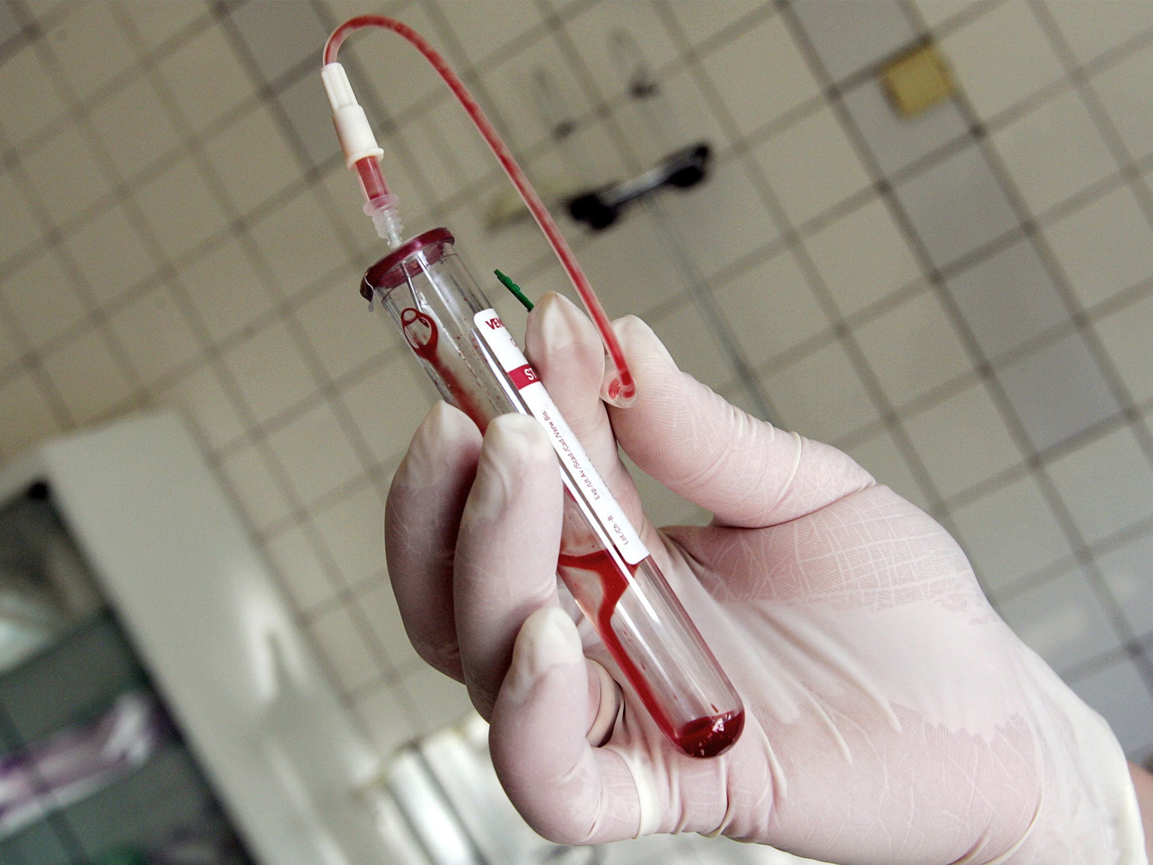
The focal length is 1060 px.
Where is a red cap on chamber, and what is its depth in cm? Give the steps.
Location: (402, 261)
Opposite edges: (361, 291), (451, 232)
Size in the image = sqrt((451 - 361)^2 + (291 - 232)^2) = 108 px
Physical size: about 1.8 cm
Distance from the camera = focal length * physical size / size in the image = 1060 * 1.8 / 108 = 17.7 cm
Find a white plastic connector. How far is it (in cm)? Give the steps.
Location: (348, 116)
Opposite edges: (329, 63), (363, 157)
Size in the image = sqrt((363 - 329)^2 + (157 - 63)^2) = 100 px
Physical size: about 1.6 cm
Distance from the camera = focal length * physical size / size in the image = 1060 * 1.6 / 100 = 17.0 cm
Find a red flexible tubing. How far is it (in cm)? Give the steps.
Location: (518, 178)
Opposite edges: (379, 15), (635, 396)
Size in the image = sqrt((635 - 379)^2 + (396 - 15)^2) = 459 px
Physical size: about 8.1 cm
Distance from the camera = focal length * physical size / size in the image = 1060 * 8.1 / 459 = 18.7 cm
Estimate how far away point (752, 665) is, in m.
0.226
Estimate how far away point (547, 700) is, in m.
0.177
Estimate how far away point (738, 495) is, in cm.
21.9
